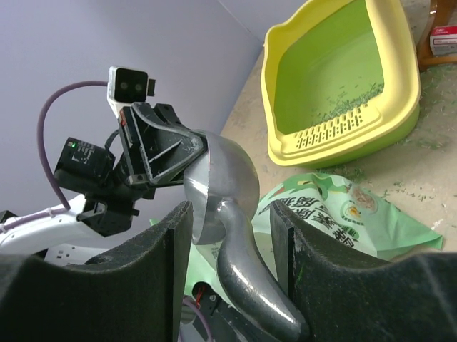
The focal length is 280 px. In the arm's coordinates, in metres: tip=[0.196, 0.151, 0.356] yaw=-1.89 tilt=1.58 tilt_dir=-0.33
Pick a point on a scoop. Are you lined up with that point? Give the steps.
Scoop: pixel (221, 182)
Going straight down, the gripper lands at: (443, 312)
Gap right in the picture ≈ -0.042 m
Gap up in the picture ≈ 0.054 m
Picture right, in the arm's axes = (cos(yaw), sin(yaw)) = (cos(-1.89), sin(-1.89)) = (-0.314, -0.949)
Picture up, in the arm's axes = (-sin(yaw), cos(yaw)) = (0.949, -0.314)
Move = gap right × picture right + gap up × picture up = -0.042 × (-0.314, -0.949) + 0.054 × (0.949, -0.314) = (0.064, 0.023) m
Target = tip + move = (0.196, 0.151) + (0.064, 0.023) = (0.260, 0.174) m
Distance to move = √(0.064² + 0.023²) = 0.068 m
Lined up (within 0.02 m)? 0.068 ≥ 0.02, so no
